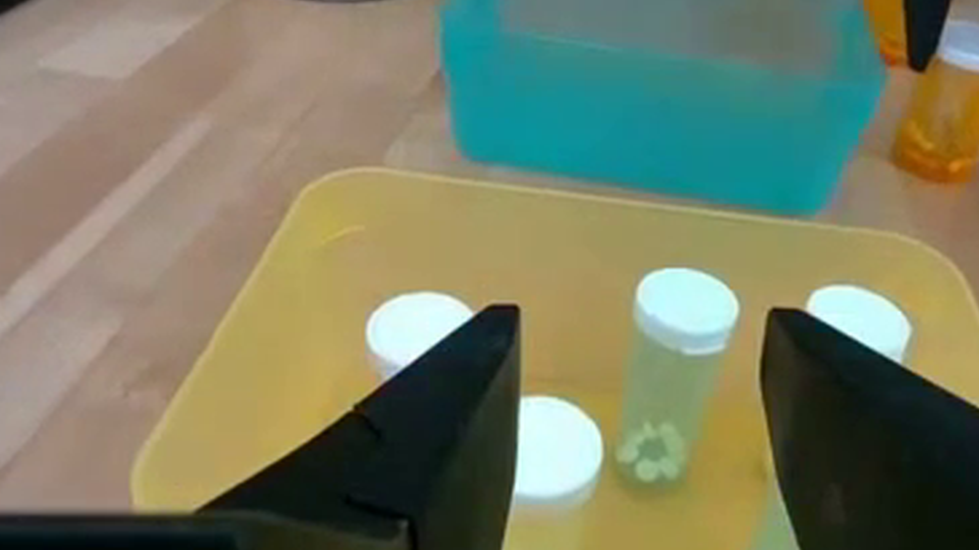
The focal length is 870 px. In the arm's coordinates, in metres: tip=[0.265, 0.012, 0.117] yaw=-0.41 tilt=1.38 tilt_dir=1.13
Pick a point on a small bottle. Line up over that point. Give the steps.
Small bottle: at (685, 301)
Spot straight below the gripper: below the picture
Offset right in the picture: about 0.029 m
Offset up in the picture: about 0.097 m
Picture right, in the arm's axes = (cos(yaw), sin(yaw)) = (cos(-0.41), sin(-0.41)) = (0.917, -0.399)
Picture up, in the arm's axes = (-sin(yaw), cos(yaw)) = (0.399, 0.917)
Move = offset right * picture right + offset up * picture up = 0.029 * (0.917, -0.399) + 0.097 * (0.399, 0.917) = (0.065, 0.077) m
Target = tip + move = (0.265, 0.012) + (0.065, 0.077) = (0.330, 0.089) m
Distance to move = sqrt(0.065^2 + 0.077^2) = 0.101 m
Already lined up (within 0.02 m)? 0.101 >= 0.02, so no
